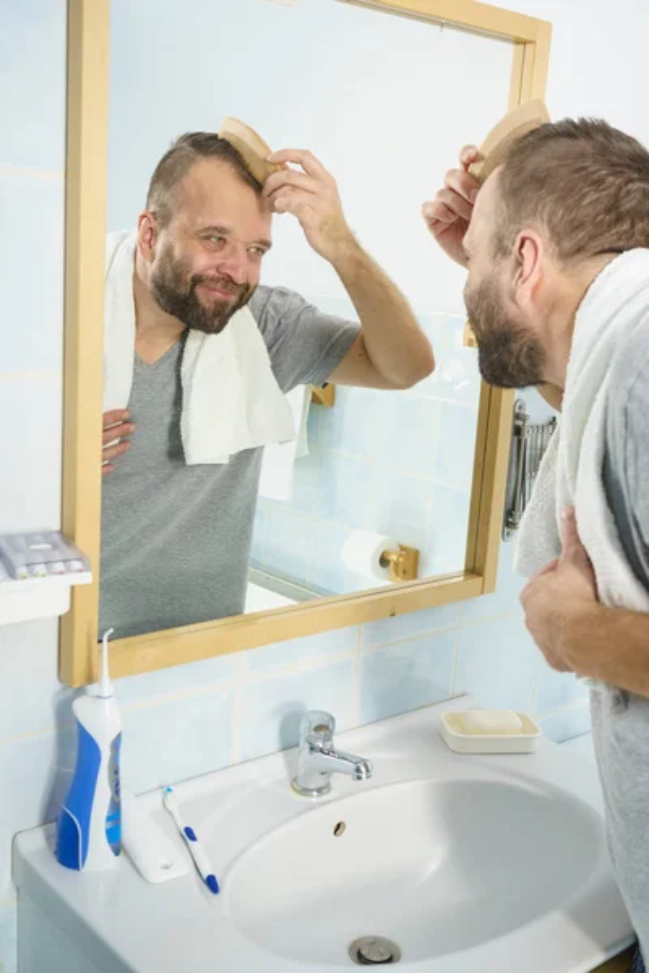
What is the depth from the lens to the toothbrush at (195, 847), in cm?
119.3
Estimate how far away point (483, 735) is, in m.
1.495
